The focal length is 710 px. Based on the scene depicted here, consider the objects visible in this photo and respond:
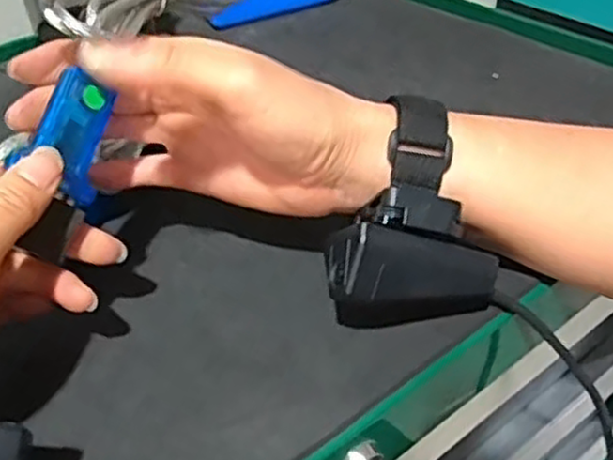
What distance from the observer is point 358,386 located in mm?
298

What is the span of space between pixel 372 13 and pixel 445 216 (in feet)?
1.224

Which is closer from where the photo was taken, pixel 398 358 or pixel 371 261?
pixel 371 261

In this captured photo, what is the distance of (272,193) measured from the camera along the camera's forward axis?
0.326 meters

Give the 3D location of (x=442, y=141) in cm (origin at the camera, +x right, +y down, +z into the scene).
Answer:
(5.9, -3.8, 30.9)

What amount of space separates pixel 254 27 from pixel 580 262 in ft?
1.241

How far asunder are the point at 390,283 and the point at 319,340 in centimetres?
4.9

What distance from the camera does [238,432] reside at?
0.914 feet

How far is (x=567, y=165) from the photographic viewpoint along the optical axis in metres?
0.315

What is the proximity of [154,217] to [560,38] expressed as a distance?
0.332 metres

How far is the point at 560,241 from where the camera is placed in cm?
31.6

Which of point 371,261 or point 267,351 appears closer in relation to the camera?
point 371,261

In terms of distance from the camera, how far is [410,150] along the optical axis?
30.7 cm

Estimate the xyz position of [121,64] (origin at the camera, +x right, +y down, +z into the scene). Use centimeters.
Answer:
(-6.9, -6.1, 26.7)

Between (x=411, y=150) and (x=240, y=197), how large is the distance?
3.31 inches

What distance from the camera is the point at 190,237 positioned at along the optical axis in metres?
0.392

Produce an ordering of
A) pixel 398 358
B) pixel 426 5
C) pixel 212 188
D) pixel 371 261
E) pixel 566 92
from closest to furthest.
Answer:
1. pixel 371 261
2. pixel 398 358
3. pixel 212 188
4. pixel 566 92
5. pixel 426 5

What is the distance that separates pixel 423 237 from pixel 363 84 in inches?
9.58

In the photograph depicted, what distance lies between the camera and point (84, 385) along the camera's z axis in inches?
12.31

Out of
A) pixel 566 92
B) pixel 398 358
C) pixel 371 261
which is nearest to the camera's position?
pixel 371 261

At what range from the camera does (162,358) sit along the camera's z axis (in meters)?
0.317

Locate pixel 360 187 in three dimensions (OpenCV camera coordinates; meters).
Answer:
(0.024, -0.019, 0.318)

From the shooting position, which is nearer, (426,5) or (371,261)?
(371,261)
